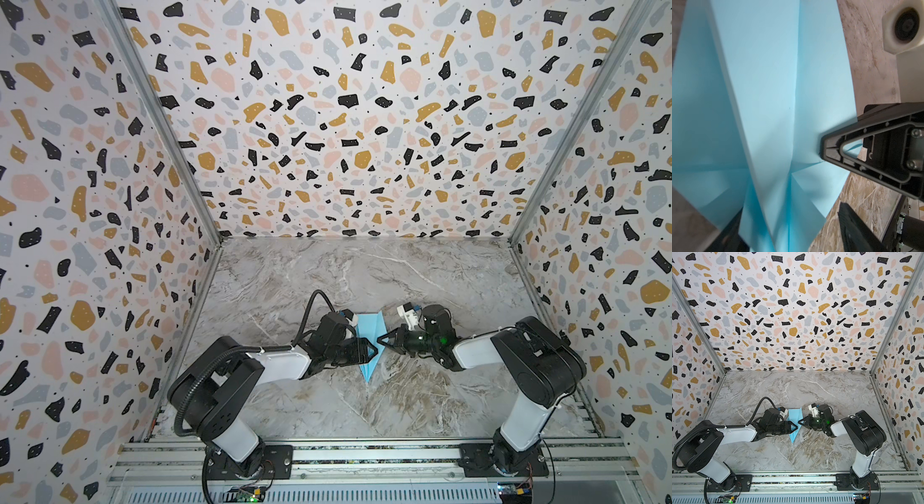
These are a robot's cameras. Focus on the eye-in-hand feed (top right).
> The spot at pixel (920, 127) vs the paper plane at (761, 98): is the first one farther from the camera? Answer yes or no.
yes
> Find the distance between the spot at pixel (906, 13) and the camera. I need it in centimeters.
10.8 centimeters or so.
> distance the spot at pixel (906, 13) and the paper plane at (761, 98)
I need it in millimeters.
approx 122 millimeters
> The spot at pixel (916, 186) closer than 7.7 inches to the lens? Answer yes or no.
yes
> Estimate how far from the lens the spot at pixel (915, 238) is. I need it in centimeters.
Approximately 30.9 centimeters.
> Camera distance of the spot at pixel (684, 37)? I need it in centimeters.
About 8.4 centimeters.
